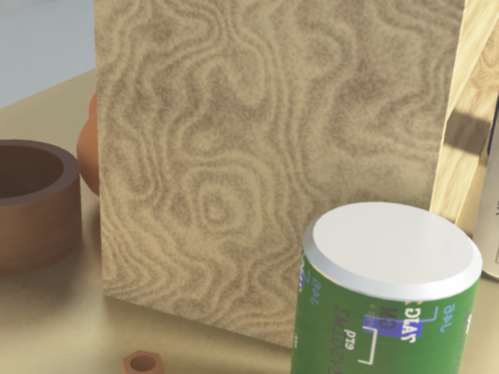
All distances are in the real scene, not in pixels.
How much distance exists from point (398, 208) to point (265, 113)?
0.080m

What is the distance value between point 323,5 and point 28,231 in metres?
0.232

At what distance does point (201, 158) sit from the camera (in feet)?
1.400

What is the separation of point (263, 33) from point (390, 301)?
0.141 meters

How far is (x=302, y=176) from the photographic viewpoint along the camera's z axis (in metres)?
0.409

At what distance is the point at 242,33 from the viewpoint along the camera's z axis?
39.0cm

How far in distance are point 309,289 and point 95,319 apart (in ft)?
0.570

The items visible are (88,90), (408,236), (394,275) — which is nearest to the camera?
(394,275)

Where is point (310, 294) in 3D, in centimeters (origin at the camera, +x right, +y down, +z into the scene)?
(2.5, 4.3, 34.0)

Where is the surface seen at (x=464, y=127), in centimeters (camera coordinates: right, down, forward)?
(18.8, -5.2, 73.5)

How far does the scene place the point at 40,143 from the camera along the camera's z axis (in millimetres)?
559

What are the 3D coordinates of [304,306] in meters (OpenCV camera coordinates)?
(0.023, 0.050, 0.347)

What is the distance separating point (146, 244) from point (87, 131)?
0.128m

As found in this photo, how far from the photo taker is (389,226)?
1.170 ft

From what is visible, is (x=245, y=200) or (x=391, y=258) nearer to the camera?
(x=391, y=258)

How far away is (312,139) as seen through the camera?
399mm

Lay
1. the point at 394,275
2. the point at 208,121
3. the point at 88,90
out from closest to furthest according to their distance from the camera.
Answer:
the point at 394,275 < the point at 208,121 < the point at 88,90

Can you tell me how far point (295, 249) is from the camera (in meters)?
0.428

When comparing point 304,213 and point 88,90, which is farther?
point 88,90

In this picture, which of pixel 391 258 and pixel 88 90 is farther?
pixel 88 90

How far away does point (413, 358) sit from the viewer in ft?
1.080

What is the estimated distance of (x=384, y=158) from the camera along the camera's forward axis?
38.9cm

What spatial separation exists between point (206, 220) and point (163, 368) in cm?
7.9
